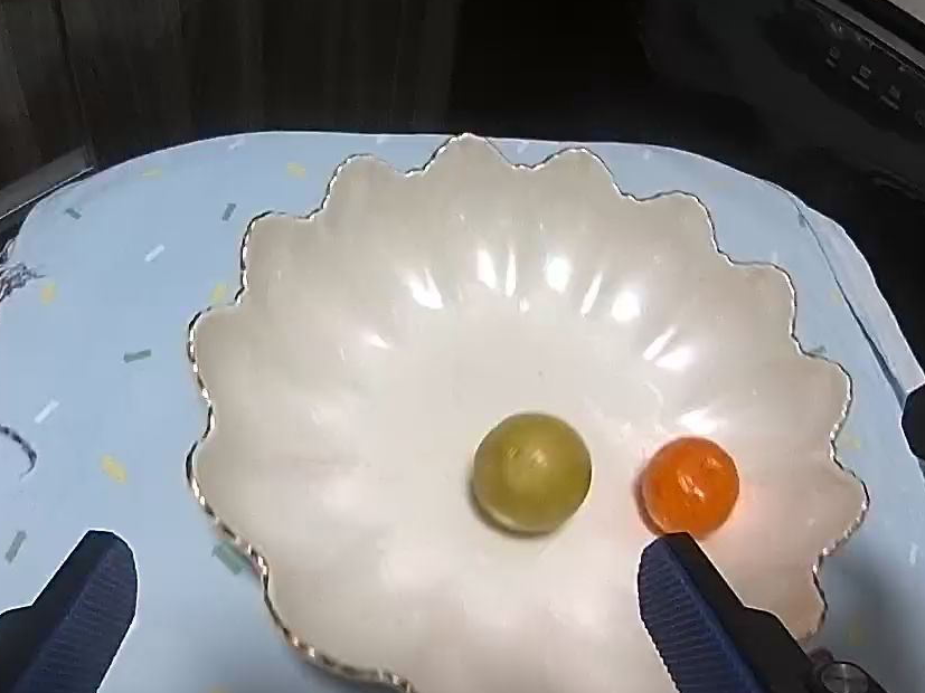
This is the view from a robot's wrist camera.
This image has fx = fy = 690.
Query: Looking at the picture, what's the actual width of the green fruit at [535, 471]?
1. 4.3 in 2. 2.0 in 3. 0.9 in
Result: 2
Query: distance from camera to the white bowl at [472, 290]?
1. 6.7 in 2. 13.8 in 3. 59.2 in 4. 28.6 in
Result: 2
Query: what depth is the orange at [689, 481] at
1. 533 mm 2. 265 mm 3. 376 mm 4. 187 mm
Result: 2
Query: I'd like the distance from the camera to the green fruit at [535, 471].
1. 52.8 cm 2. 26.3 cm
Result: 2
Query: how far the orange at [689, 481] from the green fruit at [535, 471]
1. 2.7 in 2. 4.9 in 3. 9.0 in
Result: 1
